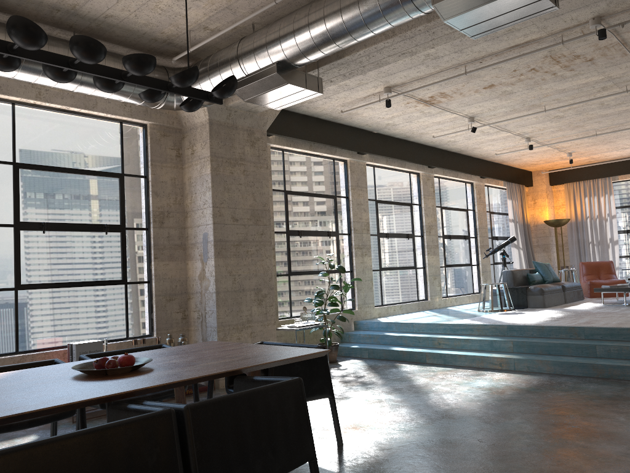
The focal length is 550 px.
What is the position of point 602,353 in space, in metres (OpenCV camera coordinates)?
(3.18, 1.30, 6.05)

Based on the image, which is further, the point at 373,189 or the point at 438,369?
the point at 373,189

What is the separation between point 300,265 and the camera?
8274mm

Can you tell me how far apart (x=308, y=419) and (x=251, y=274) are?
411 cm

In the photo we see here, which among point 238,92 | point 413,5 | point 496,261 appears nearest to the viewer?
point 413,5

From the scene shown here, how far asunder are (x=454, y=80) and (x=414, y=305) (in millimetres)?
4614

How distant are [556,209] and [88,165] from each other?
12297mm

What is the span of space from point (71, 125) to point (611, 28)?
572cm

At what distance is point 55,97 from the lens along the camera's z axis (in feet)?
18.7

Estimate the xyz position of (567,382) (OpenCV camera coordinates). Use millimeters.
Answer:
(2615, 1507, 5650)

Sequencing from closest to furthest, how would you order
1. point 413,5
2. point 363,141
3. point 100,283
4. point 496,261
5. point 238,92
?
point 413,5 < point 238,92 < point 100,283 < point 363,141 < point 496,261

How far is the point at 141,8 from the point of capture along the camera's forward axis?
5078 mm

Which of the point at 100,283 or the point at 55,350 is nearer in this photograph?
the point at 55,350

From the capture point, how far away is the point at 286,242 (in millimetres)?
8097

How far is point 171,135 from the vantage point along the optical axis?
6.74m

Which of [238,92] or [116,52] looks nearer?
[238,92]

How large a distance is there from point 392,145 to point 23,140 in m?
6.16

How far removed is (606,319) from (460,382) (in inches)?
99.1

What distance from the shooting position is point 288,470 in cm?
254

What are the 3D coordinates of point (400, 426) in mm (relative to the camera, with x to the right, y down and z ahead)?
(683, 1521, 4373)

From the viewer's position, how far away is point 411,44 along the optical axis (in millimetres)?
5037

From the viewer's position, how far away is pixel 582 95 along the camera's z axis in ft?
26.3

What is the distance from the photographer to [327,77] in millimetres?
5794
